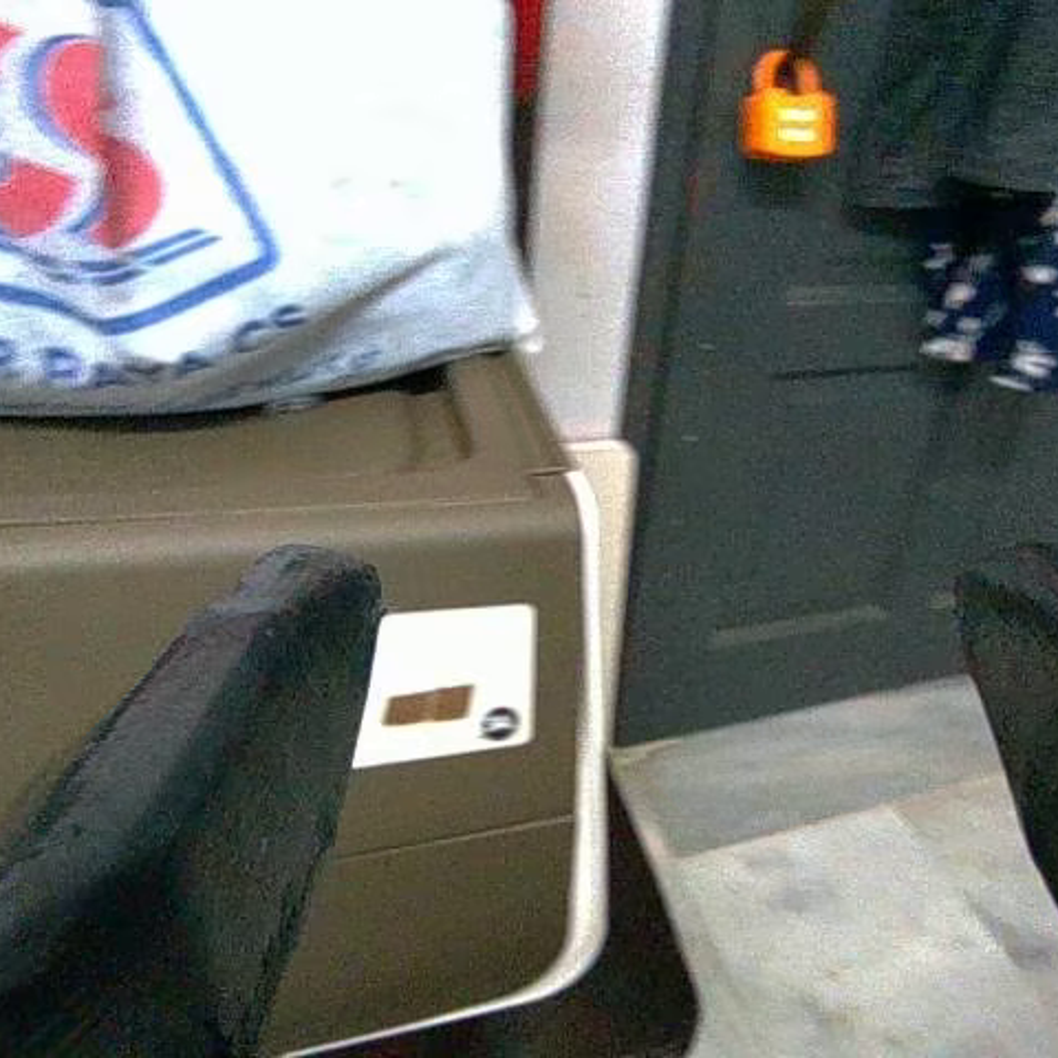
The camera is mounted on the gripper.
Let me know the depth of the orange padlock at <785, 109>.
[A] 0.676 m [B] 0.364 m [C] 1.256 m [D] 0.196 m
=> A
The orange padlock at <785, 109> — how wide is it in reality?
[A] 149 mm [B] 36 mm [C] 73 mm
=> C
